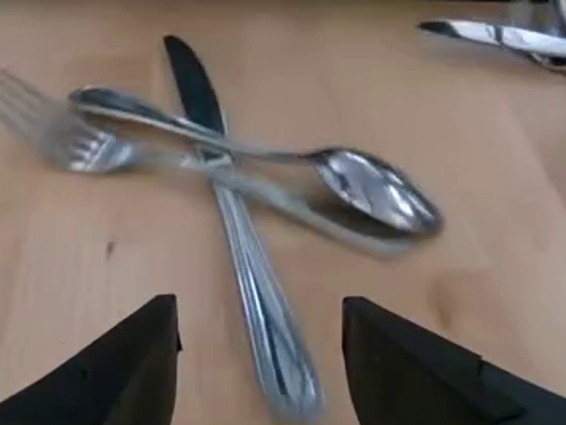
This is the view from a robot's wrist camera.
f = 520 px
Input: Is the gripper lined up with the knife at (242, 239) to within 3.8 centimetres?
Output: yep
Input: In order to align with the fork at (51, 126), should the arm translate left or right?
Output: left
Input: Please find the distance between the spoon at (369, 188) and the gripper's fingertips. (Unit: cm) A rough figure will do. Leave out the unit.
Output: 13
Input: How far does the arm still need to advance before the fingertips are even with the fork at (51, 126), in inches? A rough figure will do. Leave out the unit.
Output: 6
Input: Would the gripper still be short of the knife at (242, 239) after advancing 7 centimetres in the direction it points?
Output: yep
